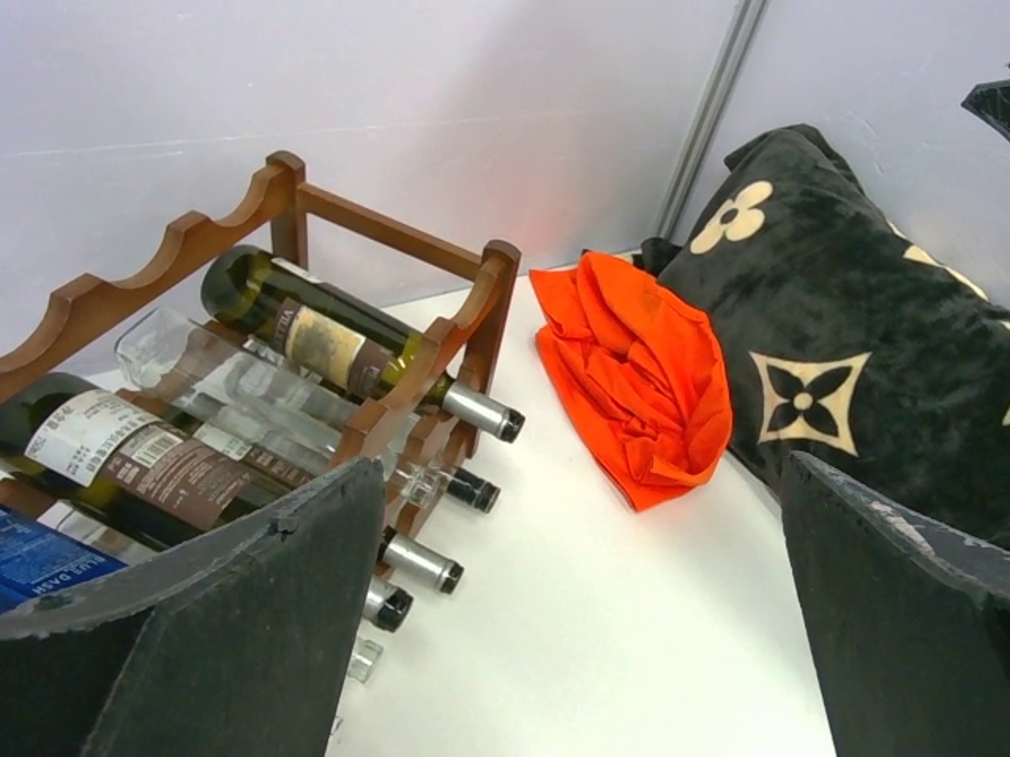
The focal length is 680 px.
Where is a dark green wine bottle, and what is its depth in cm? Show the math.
Location: (68, 437)
Endpoints: (100, 519), (155, 416)
Size in pixels = √((155 − 100)² + (519 − 416)²) = 117 px
Physical size ≈ 7.1 cm
Distance from the camera = focal length × physical size / size in pixels = 680 × 7.1 / 117 = 41.3 cm
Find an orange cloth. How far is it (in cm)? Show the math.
Location: (625, 343)
Endpoints: (563, 404), (711, 330)
Size in pixels = √((711 − 563)² + (404 − 330)²) = 165 px
Physical size ≈ 19.7 cm
Distance from the camera = focal length × physical size / size in pixels = 680 × 19.7 / 165 = 81.2 cm
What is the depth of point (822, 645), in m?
0.12
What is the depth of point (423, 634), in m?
0.59
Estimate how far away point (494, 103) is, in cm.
78.6
